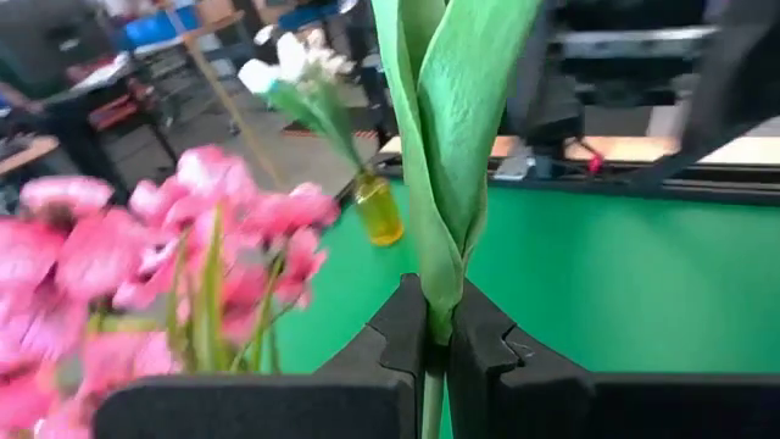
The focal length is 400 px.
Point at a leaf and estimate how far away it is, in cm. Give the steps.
Position in the image: (483, 29)
Edge pixels: (420, 106), (498, 126)
Span in pixels = sqrt((498 - 420)^2 + (126 - 106)^2) = 81 px
Real span: about 1.6 cm
Depth = focal length * real span / span in pixels = 400 * 1.6 / 81 = 7.9 cm
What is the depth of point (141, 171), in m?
3.560
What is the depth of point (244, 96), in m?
4.627
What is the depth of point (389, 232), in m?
0.645
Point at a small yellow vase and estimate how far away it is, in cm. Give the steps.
Position in the image: (374, 201)
Edge pixels: (365, 172), (388, 244)
Span in pixels = sqrt((388 - 365)^2 + (244 - 172)^2) = 76 px
Real span: about 12.5 cm
Depth = focal length * real span / span in pixels = 400 * 12.5 / 76 = 65.8 cm
